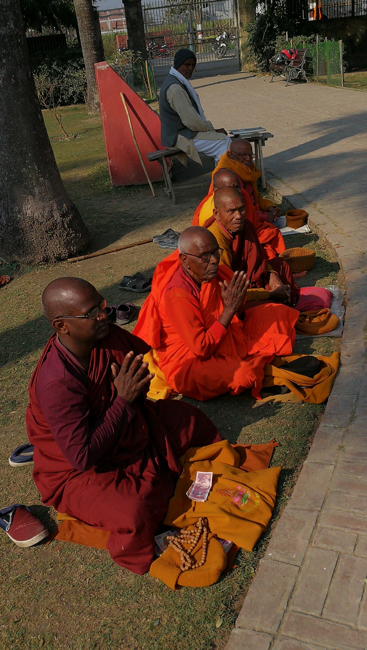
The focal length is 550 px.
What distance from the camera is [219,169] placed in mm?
5363

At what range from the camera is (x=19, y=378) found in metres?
4.62

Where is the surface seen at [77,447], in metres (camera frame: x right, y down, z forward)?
(-0.49, 0.56, 2.54)

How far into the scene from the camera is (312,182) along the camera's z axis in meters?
8.02

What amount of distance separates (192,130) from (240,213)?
4470mm

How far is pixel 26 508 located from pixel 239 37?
24710 millimetres

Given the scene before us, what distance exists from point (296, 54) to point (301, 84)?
106 centimetres

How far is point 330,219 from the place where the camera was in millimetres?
6504

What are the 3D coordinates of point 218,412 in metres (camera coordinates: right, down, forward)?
(0.25, 0.61, 3.83)

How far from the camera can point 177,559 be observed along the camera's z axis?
263 centimetres

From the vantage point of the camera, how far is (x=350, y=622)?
85.5 inches

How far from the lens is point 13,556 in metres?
2.92

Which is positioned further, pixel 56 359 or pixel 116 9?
pixel 116 9

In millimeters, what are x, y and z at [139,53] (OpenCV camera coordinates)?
(-1839, -11227, 22875)

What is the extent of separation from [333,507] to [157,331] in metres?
1.74

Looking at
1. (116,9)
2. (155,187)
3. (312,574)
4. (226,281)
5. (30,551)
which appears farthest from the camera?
(116,9)

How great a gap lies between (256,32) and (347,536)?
75.7 ft

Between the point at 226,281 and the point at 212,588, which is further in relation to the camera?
the point at 226,281

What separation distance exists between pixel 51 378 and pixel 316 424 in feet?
5.79

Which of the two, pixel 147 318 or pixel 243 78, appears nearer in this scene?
pixel 147 318

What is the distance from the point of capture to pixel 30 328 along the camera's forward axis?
5512 mm

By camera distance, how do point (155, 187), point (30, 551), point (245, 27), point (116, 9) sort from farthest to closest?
point (116, 9), point (245, 27), point (155, 187), point (30, 551)

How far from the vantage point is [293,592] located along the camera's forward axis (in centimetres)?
235
